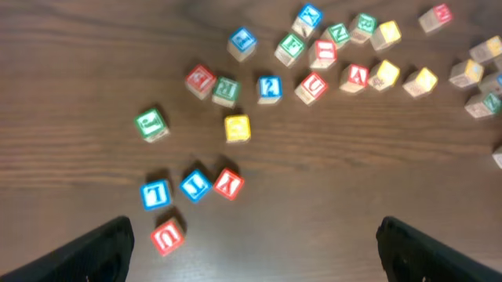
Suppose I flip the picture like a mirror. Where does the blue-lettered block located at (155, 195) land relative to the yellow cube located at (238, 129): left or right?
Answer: right
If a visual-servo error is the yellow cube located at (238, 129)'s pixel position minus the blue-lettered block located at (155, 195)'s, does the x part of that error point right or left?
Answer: right
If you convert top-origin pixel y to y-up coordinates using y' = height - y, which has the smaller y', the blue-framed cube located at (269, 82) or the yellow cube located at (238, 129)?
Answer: the yellow cube
